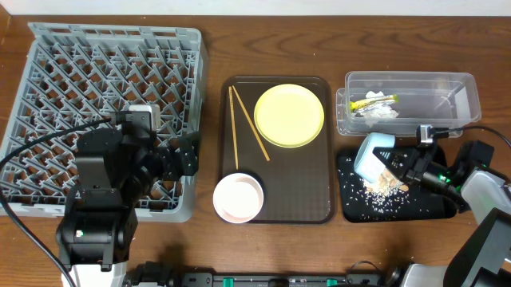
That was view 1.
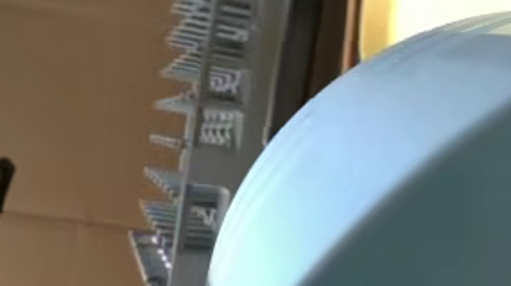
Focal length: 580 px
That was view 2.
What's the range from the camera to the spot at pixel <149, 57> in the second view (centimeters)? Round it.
109 cm

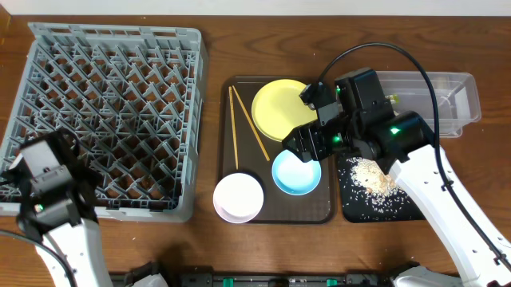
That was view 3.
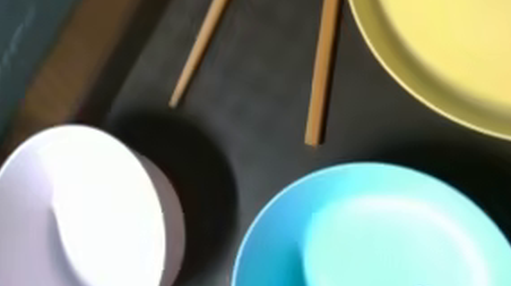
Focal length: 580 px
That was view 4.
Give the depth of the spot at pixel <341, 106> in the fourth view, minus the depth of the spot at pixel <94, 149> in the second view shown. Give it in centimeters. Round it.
-76 cm

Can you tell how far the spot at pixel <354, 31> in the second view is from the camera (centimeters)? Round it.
45 cm

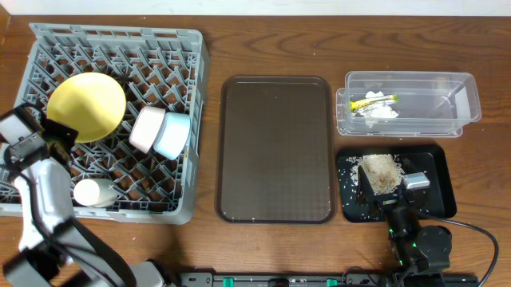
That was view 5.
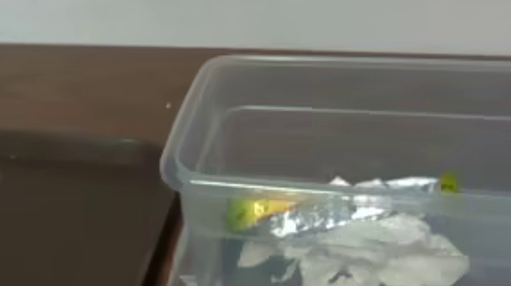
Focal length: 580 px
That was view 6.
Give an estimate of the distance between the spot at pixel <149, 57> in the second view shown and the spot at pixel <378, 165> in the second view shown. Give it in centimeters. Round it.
106 cm

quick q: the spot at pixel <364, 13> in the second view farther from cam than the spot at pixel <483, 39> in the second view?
yes

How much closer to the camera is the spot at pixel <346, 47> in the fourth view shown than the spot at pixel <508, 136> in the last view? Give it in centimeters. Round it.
5 cm

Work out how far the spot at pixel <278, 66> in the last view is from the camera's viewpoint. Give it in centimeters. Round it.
32 cm

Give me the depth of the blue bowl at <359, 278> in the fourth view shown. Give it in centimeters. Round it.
29 cm

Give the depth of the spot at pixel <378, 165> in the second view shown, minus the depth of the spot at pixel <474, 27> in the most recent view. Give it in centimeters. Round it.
-49 cm

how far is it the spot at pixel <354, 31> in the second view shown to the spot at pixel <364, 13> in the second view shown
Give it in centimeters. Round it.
6 cm

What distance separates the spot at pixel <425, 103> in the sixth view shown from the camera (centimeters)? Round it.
34 cm

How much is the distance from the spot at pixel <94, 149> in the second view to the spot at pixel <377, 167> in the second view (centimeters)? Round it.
104 cm

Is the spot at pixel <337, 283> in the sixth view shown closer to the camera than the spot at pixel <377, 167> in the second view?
no

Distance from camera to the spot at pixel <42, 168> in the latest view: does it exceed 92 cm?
no

